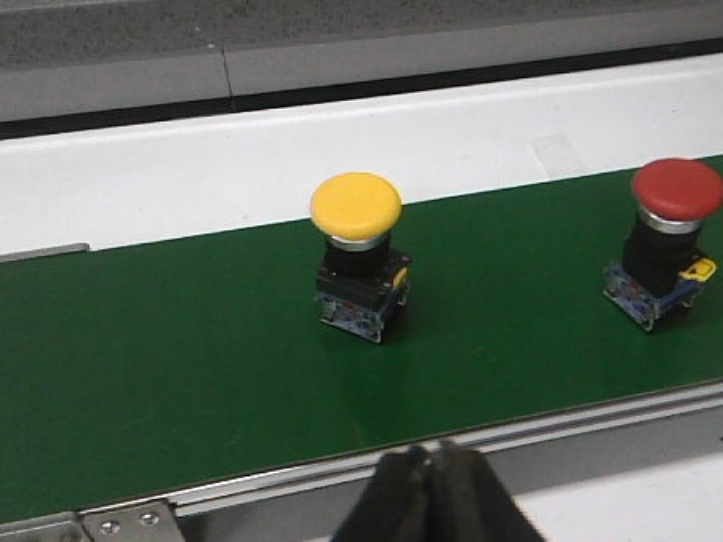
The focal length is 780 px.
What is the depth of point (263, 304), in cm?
38.7
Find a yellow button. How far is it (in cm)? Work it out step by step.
Position in the image: (355, 205)
Opposite edges: (311, 207), (400, 207)
Span in pixels = 400 - 311 = 89 px
True span ≈ 3.7 cm
Depth = focal length · true span / span in pixels = 780 · 3.7 / 89 = 32.4 cm
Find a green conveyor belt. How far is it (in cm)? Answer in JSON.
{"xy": [96, 378], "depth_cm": 35.7}
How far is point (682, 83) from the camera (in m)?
0.629
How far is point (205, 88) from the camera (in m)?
0.579
